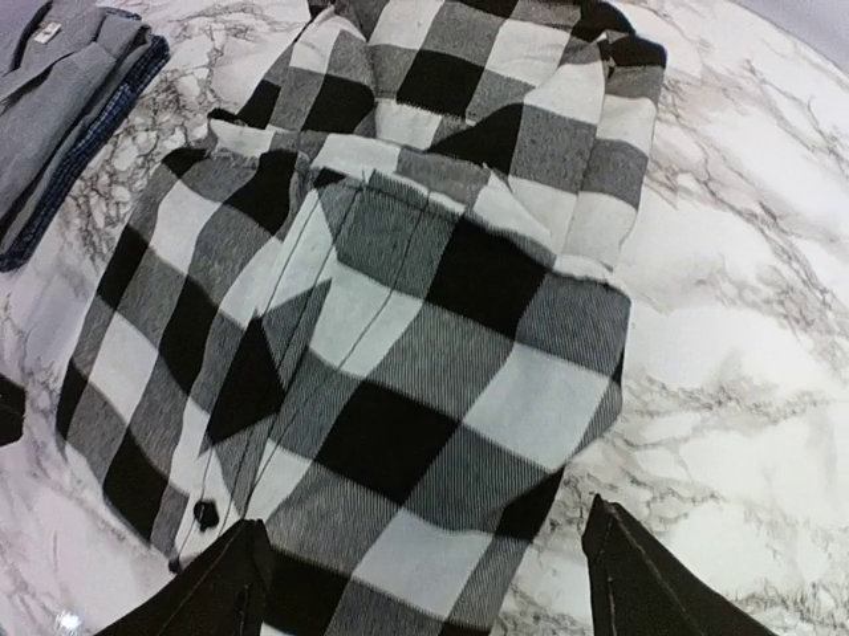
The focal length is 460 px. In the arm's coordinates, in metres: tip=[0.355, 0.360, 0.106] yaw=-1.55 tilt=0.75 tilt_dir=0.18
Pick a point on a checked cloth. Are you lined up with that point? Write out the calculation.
Checked cloth: pixel (438, 384)
Spot straight below the gripper: (442, 509)
Gap right in the picture ≈ 0.000 m
Gap up in the picture ≈ 0.045 m
Picture right, in the arm's axes = (cos(yaw), sin(yaw)) = (cos(-1.55), sin(-1.55)) = (0.021, -1.000)
Picture up, in the arm's axes = (-sin(yaw), cos(yaw)) = (1.000, 0.021)
Move = gap right · picture right + gap up · picture up = 0.000 · (0.021, -1.000) + 0.045 · (1.000, 0.021) = (0.045, 0.001) m
Goal = tip + move = (0.355, 0.360) + (0.045, 0.001) = (0.400, 0.361) m
Distance to move = √(0.045² + 0.001²) = 0.045 m
Lined up (within 0.02 m)? 0.045 ≥ 0.02, so no
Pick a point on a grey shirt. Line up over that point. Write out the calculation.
Grey shirt: pixel (53, 93)
Spot straight below the gripper: (442, 509)
Gap right in the picture ≈ -0.266 m
Gap up in the picture ≈ 0.247 m
Picture right, in the arm's axes = (cos(yaw), sin(yaw)) = (cos(-1.55), sin(-1.55)) = (0.021, -1.000)
Picture up, in the arm's axes = (-sin(yaw), cos(yaw)) = (1.000, 0.021)
Move = gap right · picture right + gap up · picture up = -0.266 · (0.021, -1.000) + 0.247 · (1.000, 0.021) = (0.241, 0.271) m
Goal = tip + move = (0.355, 0.360) + (0.241, 0.271) = (0.596, 0.631) m
Distance to move = √(0.241² + 0.271²) = 0.363 m
Lined up before moving (within 0.02 m)? 0.363 ≥ 0.02, so no
